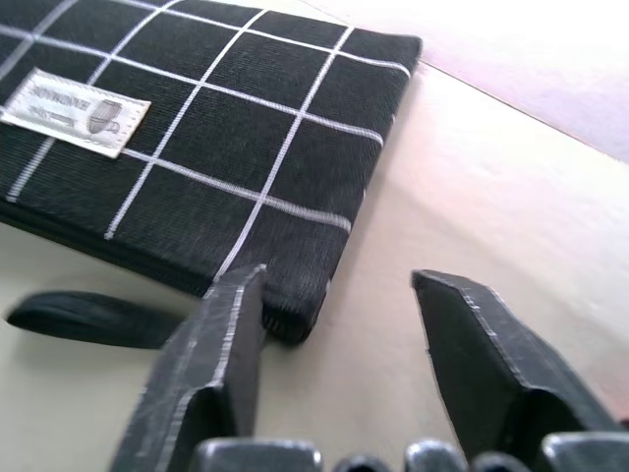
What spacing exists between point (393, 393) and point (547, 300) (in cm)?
5.7

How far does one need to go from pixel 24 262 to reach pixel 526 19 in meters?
0.24

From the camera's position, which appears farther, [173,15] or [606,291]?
[173,15]

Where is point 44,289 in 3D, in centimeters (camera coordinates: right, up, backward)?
(-9.0, -1.8, -13.1)

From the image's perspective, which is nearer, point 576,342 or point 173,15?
point 576,342

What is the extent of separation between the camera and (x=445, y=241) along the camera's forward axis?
132 millimetres

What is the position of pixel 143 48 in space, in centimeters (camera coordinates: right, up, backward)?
(-7.0, 7.9, -16.3)

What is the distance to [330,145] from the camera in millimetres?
139

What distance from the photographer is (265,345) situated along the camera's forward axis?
118 mm

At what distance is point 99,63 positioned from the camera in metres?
0.16

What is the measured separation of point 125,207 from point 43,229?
3.1cm

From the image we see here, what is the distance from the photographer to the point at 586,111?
0.507 ft

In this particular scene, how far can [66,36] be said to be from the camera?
167 millimetres

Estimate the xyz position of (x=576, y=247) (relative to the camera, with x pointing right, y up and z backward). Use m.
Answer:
(0.089, -0.004, -0.128)

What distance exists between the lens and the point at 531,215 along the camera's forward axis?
0.442 feet

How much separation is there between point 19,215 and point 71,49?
0.08m

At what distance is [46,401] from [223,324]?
89 mm

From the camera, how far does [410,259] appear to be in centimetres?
12.9

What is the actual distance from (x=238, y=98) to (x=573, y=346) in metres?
0.14

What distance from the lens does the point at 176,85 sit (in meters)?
0.15
